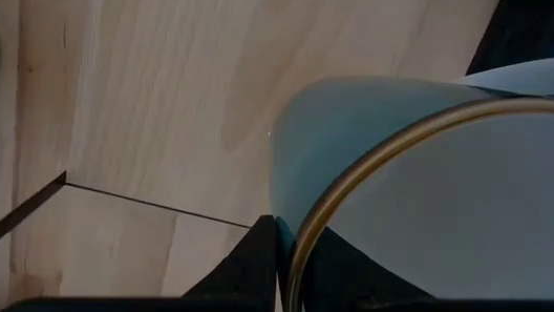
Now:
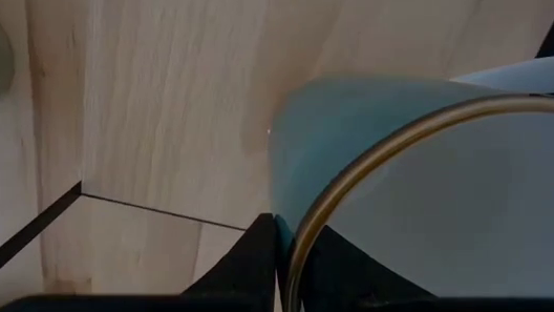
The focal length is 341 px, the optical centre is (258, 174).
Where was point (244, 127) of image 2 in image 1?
[223, 125]
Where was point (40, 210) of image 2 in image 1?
[15, 206]
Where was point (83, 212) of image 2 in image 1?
[62, 205]
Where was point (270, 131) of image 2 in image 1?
[245, 129]
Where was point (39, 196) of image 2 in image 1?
[15, 189]
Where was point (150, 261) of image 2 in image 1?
[124, 254]
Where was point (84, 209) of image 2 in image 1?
[61, 203]
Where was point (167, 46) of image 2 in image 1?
[157, 50]
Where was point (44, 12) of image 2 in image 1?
[37, 12]
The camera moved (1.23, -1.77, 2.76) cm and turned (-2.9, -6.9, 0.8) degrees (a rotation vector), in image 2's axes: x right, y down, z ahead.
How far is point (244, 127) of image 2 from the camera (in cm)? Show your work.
Same point in image 1: (223, 125)
Lens distortion: small
Corrected for the turn = (223, 125) rotated by (2.9, 6.9, -0.8) degrees = (263, 108)
Shift in x = 263 - 244 = 19 px
Pixels from centre = 263 - 258 = 5 px
Depth = (focal length * move right - pixels from centre * move ahead) / shift = (341 * 1.23 - 5 * 2.76) / 19 = (419.43 - 13.8) / 19 = 405.63 / 19 = 21.3 cm
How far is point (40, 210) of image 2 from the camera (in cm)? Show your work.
Same point in image 1: (15, 206)
Lens distortion: small
Corrected for the turn = (15, 206) rotated by (2.9, 6.9, -0.8) degrees = (73, 190)
Shift in x = 73 - 40 = 33 px
Pixels from centre = 73 - 258 = -185 px
Depth = (focal length * move right - pixels from centre * move ahead) / shift = (341 * 1.23 - (-185) * 2.76) / 33 = (419.43 - (-510.6)) / 33 = 930.03 / 33 = 28.2 cm
